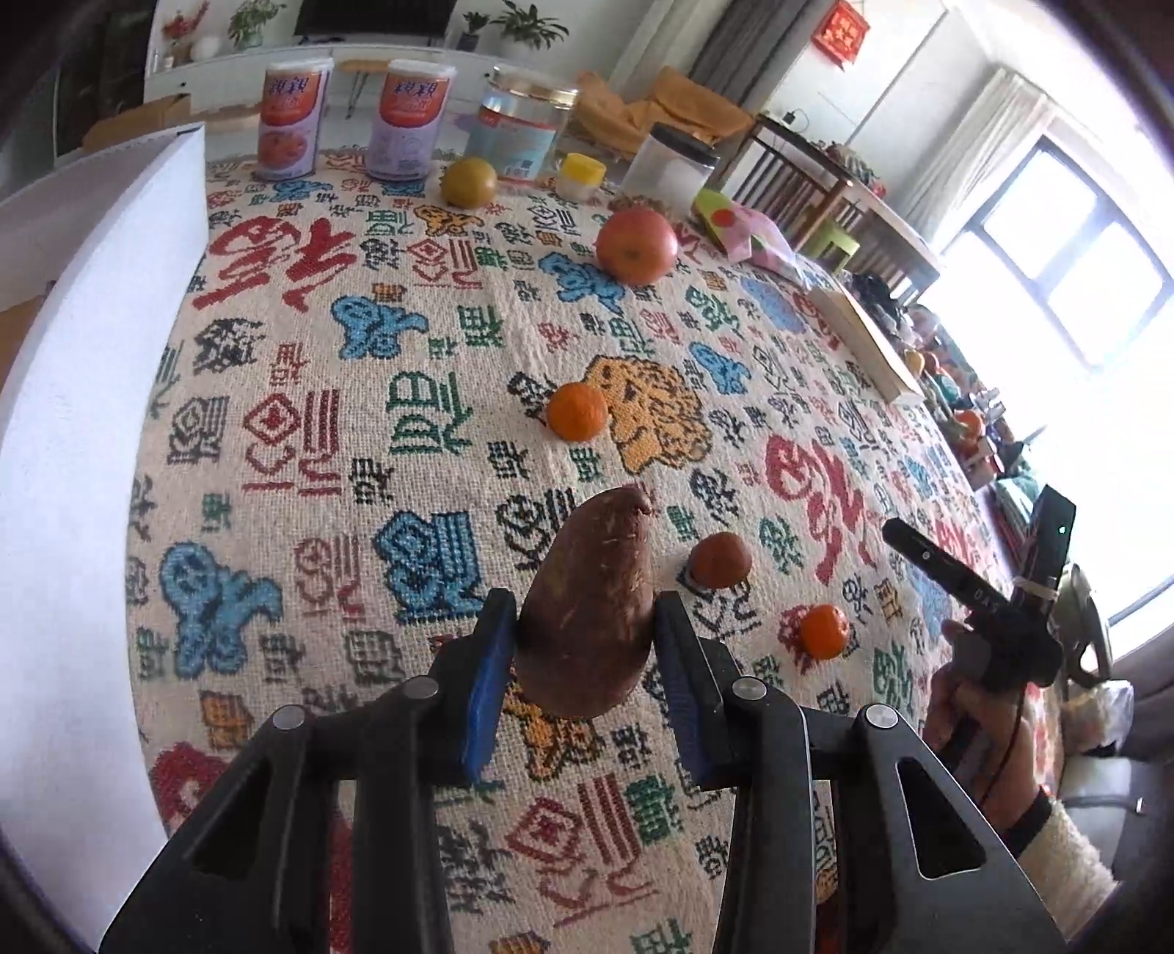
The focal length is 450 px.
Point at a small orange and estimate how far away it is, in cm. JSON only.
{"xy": [577, 412], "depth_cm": 23.7}
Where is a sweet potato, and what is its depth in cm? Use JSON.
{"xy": [585, 621], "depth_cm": 10.2}
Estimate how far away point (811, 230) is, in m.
1.63
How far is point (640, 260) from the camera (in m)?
0.34
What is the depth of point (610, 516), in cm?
11.2
